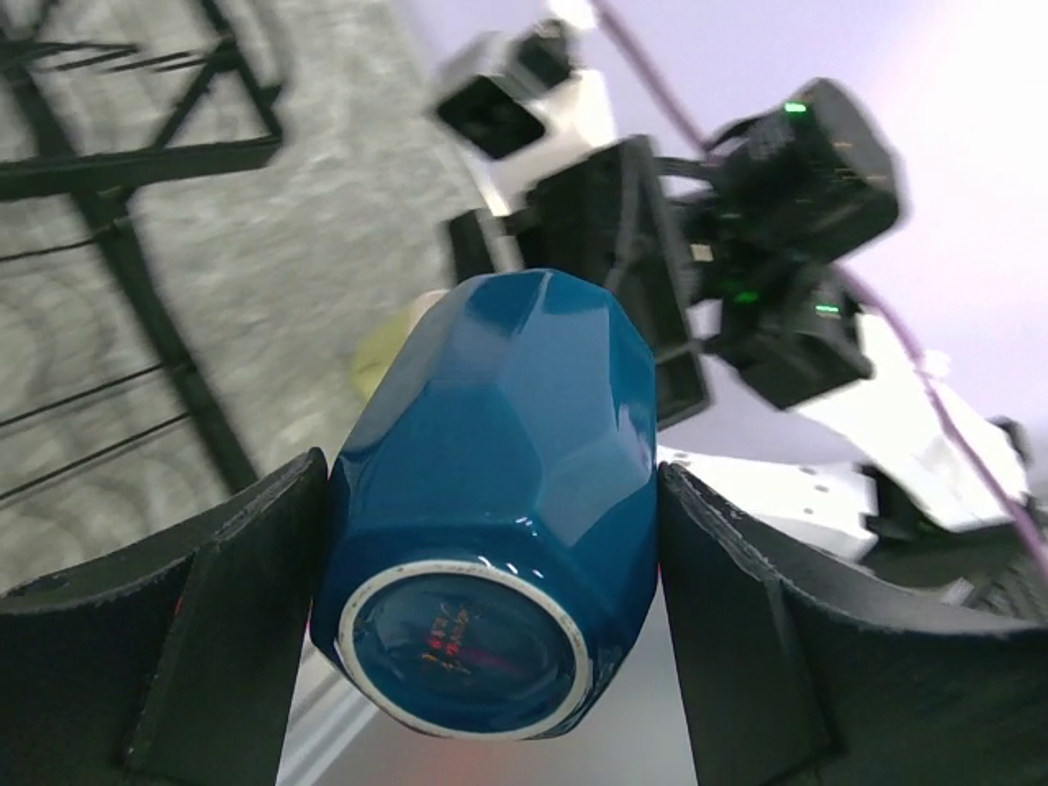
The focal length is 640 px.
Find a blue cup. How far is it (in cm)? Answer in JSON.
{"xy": [485, 596], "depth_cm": 10.5}
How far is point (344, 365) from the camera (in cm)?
55.3
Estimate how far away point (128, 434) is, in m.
0.416
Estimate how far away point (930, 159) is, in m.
0.591
